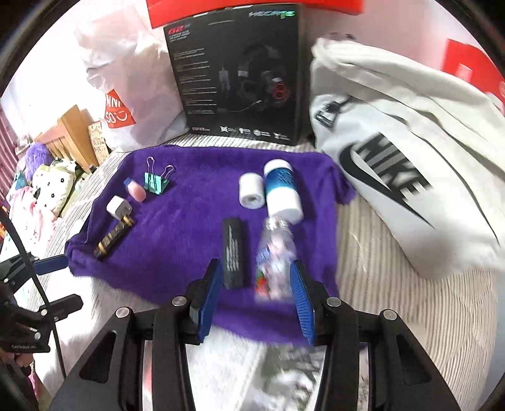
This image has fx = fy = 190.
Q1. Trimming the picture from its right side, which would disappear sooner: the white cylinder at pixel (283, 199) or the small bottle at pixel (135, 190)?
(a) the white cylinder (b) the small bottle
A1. a

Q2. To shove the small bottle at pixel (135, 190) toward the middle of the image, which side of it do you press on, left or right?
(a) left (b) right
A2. a

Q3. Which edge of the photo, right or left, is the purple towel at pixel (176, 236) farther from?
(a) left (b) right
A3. b

